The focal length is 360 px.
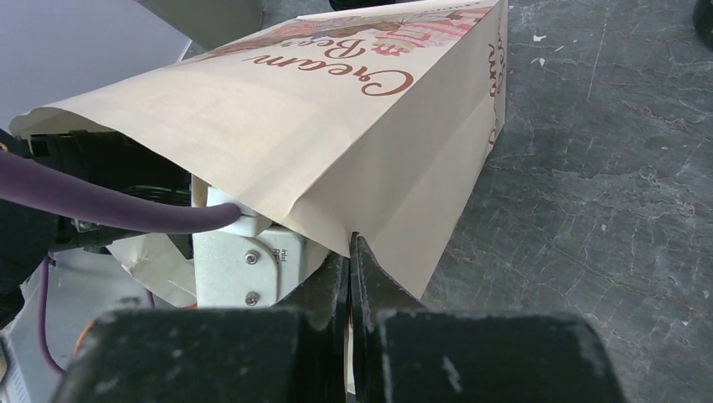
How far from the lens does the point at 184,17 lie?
0.462m

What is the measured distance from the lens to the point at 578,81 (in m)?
0.315

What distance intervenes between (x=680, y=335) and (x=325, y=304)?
29.9 cm

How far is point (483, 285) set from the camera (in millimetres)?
318

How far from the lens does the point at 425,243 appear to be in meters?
0.188

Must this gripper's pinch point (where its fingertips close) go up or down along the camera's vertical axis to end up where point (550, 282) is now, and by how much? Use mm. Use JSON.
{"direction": "down", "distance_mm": 48}

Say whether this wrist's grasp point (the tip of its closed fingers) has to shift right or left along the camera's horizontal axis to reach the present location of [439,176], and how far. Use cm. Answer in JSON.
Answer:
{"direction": "right", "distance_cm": 4.6}

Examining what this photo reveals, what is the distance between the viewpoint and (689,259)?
0.845 ft

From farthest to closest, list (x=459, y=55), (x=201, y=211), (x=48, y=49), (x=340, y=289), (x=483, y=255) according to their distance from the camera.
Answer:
(x=48, y=49) → (x=483, y=255) → (x=459, y=55) → (x=201, y=211) → (x=340, y=289)

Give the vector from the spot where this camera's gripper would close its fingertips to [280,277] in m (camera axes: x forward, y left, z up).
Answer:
(-0.005, 0.028, -0.013)

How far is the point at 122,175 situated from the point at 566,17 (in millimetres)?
378

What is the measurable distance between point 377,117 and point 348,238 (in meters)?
0.047

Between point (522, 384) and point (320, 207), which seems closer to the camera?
point (522, 384)

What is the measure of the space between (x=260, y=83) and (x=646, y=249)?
0.971ft

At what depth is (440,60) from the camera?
175mm

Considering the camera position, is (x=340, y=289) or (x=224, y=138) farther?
(x=224, y=138)

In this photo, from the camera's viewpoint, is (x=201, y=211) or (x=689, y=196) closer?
(x=201, y=211)

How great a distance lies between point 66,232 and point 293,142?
120 millimetres

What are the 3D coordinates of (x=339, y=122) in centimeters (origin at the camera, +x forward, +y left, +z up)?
(13.6, 0.6, 3.0)

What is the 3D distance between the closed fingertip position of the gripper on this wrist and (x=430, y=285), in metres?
0.211

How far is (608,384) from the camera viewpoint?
30 millimetres

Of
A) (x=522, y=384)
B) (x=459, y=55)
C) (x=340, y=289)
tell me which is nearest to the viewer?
(x=522, y=384)

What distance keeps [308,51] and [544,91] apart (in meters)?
0.239

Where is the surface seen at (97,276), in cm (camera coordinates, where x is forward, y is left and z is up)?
(58.3, 41.7, -12.0)

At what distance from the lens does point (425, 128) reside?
170 mm

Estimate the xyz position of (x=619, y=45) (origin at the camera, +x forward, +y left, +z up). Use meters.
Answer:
(0.306, -0.225, 0.133)

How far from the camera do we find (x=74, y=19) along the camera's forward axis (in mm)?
547
